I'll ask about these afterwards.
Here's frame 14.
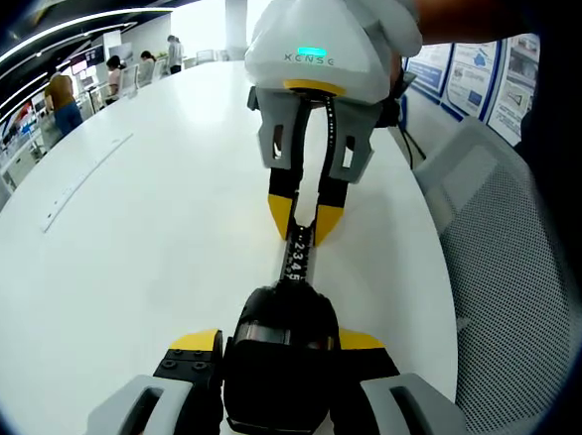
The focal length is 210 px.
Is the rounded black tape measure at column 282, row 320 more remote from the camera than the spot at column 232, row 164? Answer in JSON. {"value": false}
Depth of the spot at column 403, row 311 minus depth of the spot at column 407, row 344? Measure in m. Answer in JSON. {"value_m": 0.022}
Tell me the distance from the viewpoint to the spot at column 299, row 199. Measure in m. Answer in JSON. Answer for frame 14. {"value_m": 0.239}
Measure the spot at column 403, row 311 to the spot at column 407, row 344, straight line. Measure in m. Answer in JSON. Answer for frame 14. {"value_m": 0.032}
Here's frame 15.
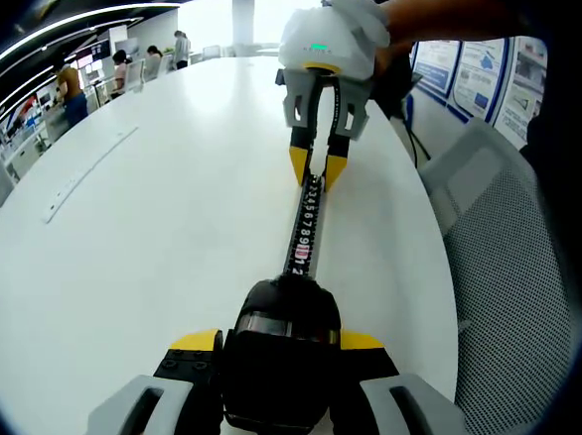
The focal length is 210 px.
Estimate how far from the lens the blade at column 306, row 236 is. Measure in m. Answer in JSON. {"value_m": 0.192}
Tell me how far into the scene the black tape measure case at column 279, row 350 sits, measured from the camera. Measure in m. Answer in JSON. {"value_m": 0.067}
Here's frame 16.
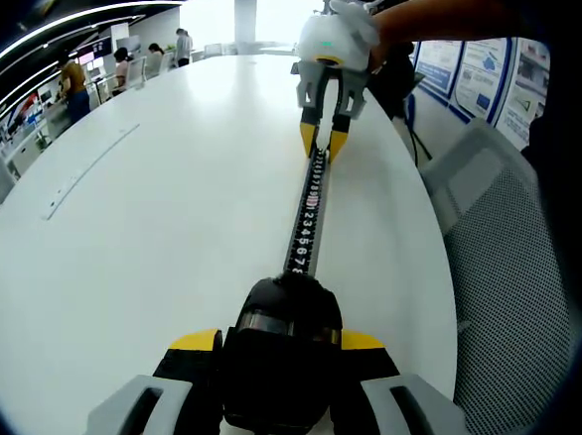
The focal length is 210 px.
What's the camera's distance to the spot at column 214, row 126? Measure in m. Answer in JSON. {"value_m": 0.335}
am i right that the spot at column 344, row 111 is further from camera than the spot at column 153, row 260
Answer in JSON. {"value": true}
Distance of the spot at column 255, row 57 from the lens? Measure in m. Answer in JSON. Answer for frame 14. {"value_m": 0.066}
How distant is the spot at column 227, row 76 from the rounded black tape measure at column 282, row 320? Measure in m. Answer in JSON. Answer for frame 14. {"value_m": 1.002}
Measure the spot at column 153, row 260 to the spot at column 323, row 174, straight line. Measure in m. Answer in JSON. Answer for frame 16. {"value_m": 0.207}
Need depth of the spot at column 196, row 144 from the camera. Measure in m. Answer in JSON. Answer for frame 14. {"value_m": 0.314}
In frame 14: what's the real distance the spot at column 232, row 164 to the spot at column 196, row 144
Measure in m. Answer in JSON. {"value_m": 0.097}
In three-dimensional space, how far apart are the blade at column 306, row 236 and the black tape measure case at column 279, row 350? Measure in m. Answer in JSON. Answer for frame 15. {"value_m": 0.130}
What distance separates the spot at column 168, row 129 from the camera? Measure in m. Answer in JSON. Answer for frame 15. {"value_m": 0.340}
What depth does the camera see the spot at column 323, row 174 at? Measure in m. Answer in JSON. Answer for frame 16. {"value_m": 0.248}
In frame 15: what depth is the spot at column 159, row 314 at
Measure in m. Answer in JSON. {"value_m": 0.134}
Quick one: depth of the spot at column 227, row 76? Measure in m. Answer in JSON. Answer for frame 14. {"value_m": 0.761}
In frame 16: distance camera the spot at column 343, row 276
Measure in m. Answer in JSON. {"value_m": 0.174}
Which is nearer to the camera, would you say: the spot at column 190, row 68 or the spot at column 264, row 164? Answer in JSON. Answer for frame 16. {"value": "spot at column 264, row 164"}
